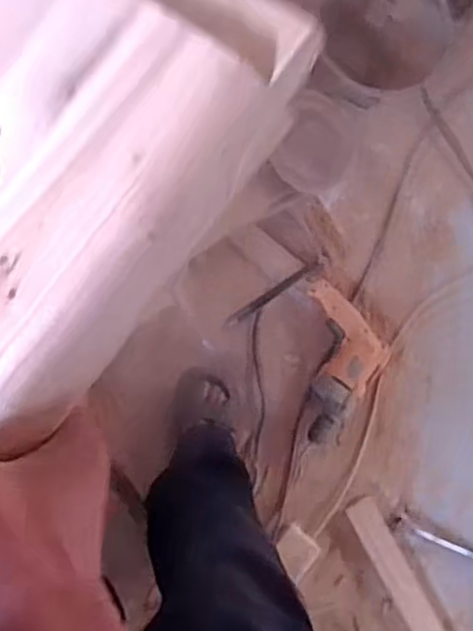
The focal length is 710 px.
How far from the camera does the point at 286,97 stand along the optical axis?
0.932ft

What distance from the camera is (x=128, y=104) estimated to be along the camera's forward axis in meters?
0.29

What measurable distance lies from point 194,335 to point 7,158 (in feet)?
3.19

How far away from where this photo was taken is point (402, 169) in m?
1.40

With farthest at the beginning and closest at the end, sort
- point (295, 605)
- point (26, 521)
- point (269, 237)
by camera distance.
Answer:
point (269, 237) > point (295, 605) > point (26, 521)

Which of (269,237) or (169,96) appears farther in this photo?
(269,237)

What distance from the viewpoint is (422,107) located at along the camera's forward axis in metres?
1.41

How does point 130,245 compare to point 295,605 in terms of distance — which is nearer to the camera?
point 130,245

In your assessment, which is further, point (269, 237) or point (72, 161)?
point (269, 237)

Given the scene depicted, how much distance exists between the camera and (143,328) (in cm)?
127.1

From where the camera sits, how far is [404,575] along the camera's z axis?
4.443 feet

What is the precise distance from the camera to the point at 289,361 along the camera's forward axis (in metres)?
1.35

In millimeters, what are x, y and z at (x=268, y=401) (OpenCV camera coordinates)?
(61, 162, 1345)

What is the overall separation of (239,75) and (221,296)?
1.05 metres

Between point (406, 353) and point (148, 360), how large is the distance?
50.3 cm

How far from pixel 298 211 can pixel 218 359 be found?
0.32m

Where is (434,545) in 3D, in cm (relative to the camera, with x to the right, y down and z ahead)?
(38.3, 44.5, 137.2)

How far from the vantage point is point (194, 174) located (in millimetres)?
277

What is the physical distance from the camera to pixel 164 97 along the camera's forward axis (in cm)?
28.2

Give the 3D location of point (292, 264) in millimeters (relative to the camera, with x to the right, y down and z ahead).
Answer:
(106, -97, 1343)

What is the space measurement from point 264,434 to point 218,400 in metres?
0.12

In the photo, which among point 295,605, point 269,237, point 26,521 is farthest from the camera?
point 269,237

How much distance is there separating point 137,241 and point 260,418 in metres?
1.09
